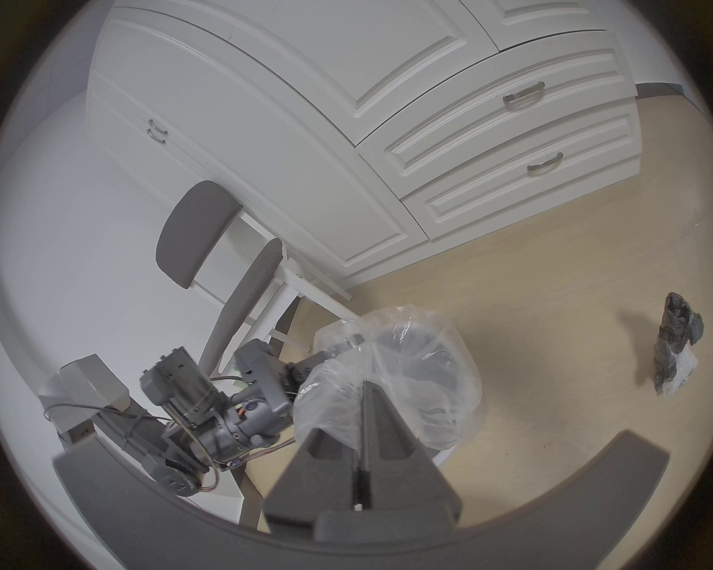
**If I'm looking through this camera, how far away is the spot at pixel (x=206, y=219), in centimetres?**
53.6 cm.

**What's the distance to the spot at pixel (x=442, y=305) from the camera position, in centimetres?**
53.3 cm.

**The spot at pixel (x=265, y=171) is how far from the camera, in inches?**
19.4 in.

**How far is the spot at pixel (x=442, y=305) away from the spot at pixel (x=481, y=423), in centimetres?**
32.6 cm.

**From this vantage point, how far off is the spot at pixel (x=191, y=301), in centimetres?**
81.5 cm.

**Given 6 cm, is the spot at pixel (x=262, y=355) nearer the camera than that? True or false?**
False.

